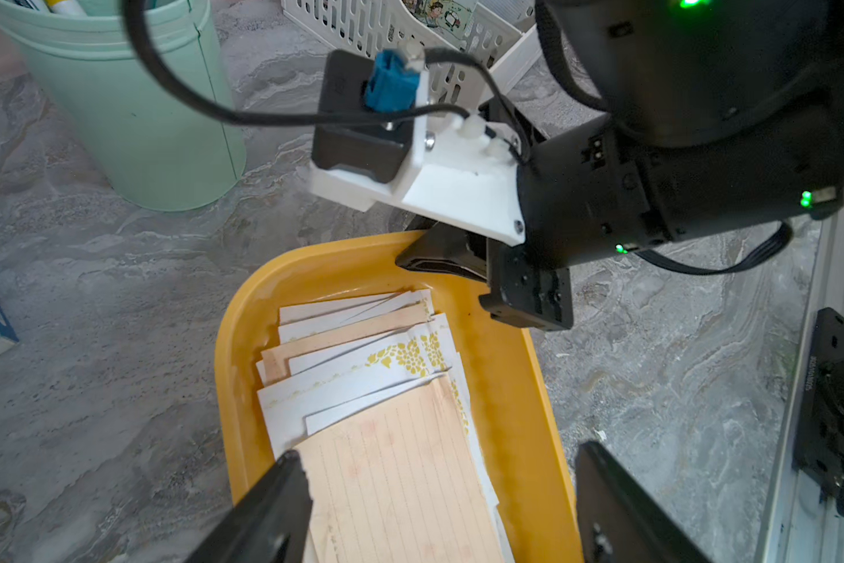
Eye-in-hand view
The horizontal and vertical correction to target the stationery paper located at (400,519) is 1.0 in left and 6.5 in down.
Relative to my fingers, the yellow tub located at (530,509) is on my right.
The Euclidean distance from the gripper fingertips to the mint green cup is 10.7 in.
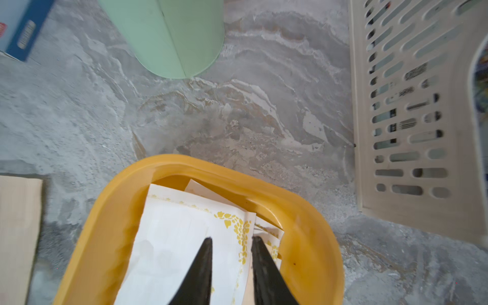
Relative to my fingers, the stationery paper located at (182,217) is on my left.
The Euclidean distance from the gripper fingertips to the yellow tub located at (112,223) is 3.4 in.
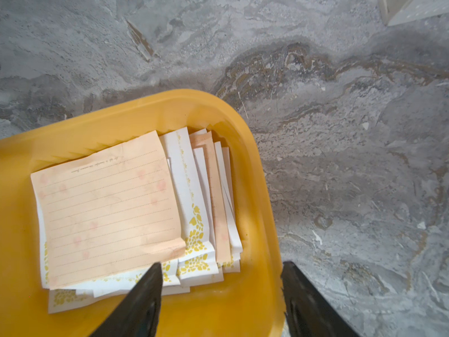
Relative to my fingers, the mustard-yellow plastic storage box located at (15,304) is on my left.
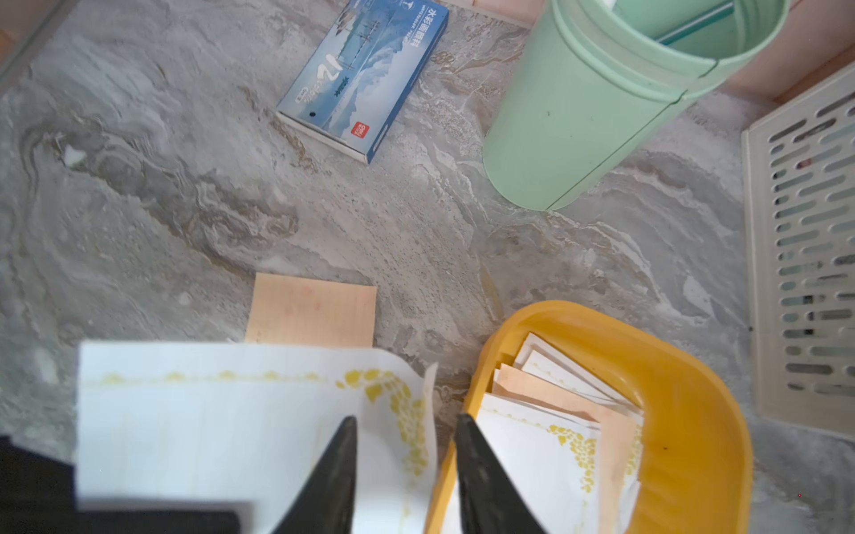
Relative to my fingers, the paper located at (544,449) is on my right.
